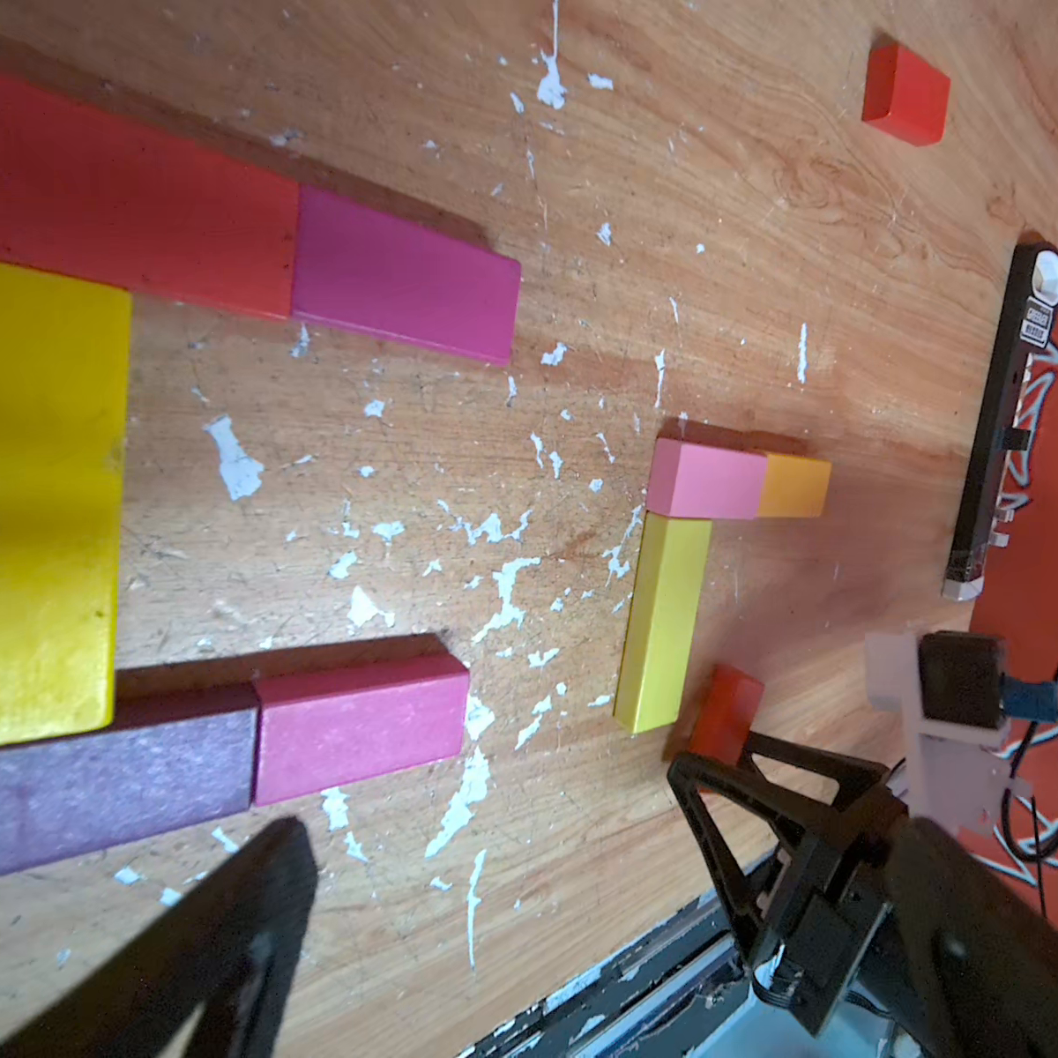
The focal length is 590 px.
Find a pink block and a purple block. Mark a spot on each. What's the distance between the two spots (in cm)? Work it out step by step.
Pink block: at (352, 725), depth ≈ 16.8 cm
Purple block: at (22, 806), depth ≈ 12.4 cm
Gap in the image plane ≈ 5.1 cm
Depth gap = 16.8 − 12.4 = 4.4 cm
Straight-line distance = √(gap in the image plane² + depth gap²) = √(5.1² + 4.4²) = 6.7 cm
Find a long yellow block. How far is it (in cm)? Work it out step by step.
Position in the image: (22, 339)
Opposite edges: (21, 268), (24, 740)
Span in the image = √((24 − 21)² + (740 − 268)²) = 472 px
True span ≈ 8.8 cm
Distance from the camera = focal length × true span ÷ span in the image = 590 × 8.8 ÷ 472 = 11.0 cm
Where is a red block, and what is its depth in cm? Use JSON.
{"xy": [40, 182], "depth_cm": 10.8}
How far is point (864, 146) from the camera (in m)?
0.30
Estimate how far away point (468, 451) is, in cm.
19.1
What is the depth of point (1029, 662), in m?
0.61
